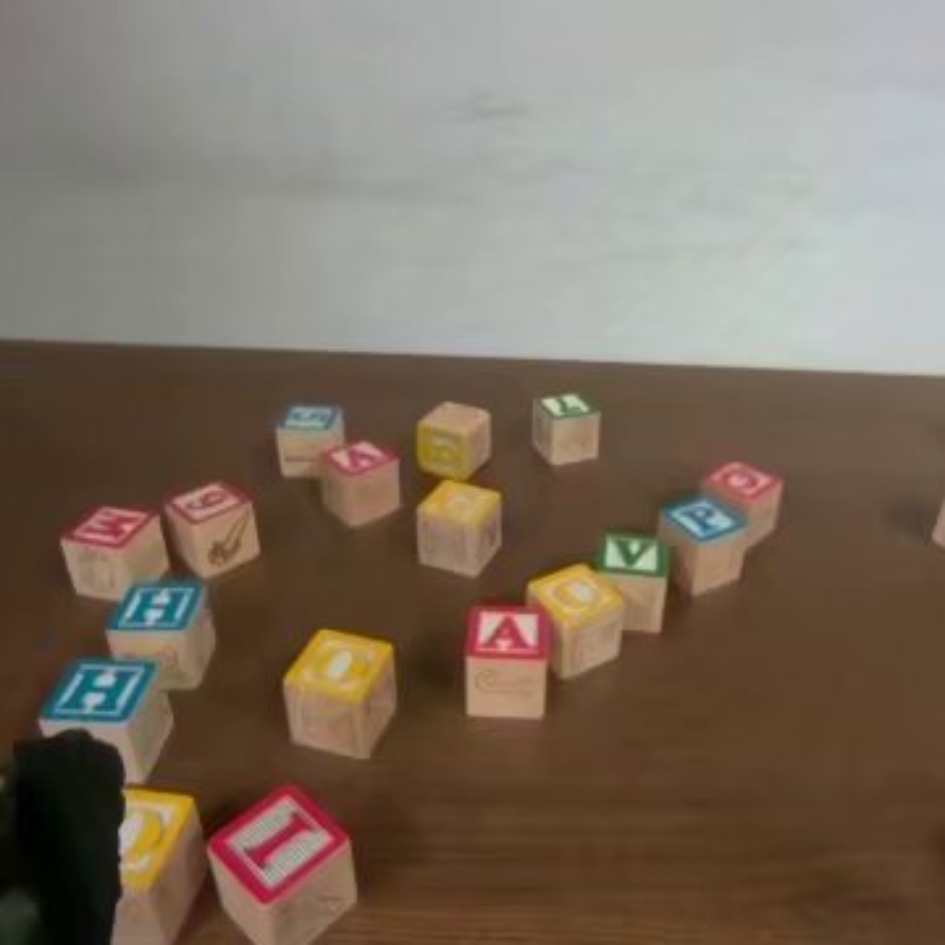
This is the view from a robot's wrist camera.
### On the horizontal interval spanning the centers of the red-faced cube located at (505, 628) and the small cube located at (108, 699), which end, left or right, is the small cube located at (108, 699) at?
left

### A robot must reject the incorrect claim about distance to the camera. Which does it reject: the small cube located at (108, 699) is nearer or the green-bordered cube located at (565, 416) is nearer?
the green-bordered cube is nearer

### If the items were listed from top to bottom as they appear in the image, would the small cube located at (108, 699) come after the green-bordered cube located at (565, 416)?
yes

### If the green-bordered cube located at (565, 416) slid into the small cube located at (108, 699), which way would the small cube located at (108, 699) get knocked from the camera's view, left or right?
left

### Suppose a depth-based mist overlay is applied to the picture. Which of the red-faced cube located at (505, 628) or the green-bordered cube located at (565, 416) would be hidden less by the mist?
the red-faced cube

